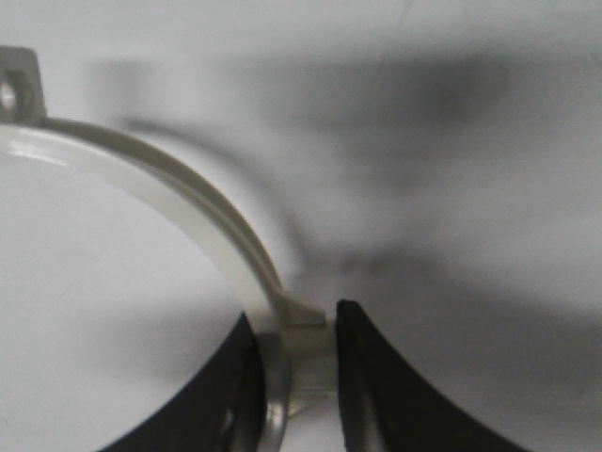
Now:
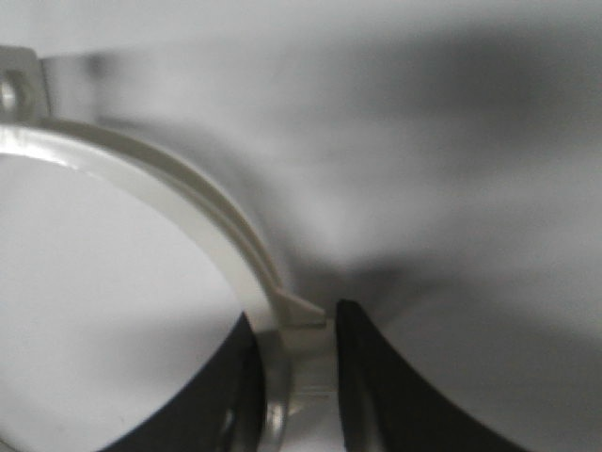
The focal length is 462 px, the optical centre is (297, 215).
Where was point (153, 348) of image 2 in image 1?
[33, 359]
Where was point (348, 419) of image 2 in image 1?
on the gripper
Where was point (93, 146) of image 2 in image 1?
moved
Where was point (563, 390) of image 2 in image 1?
hidden
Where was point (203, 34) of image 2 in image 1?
[83, 92]
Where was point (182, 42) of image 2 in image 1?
[64, 98]
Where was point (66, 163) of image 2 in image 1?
moved
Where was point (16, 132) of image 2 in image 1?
moved
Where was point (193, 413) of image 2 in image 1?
on the gripper
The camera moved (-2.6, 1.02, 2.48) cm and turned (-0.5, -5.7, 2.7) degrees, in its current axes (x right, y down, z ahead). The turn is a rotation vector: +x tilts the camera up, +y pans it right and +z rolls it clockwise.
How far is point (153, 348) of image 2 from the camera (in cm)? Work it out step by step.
Same point in image 1: (33, 359)
Lens distortion: small
Corrected for the turn = (33, 359) rotated by (0.5, 5.7, -2.7) degrees = (98, 358)
Parallax in x = 98 - 153 = -55 px
Pixels from centre = 98 - 297 = -199 px
Depth = (focal length · move right - pixels from centre · move ahead) / parallax = (462 · (-2.6) - (-199) · 2.48) / (-55) = (-1201.2 - (-493.52)) / (-55) = -707.68 / (-55) = 12.9 cm
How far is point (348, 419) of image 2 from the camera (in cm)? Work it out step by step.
Same point in image 1: it moves with the camera, so can't triangulate
Estimated depth ≈ 8.0 cm
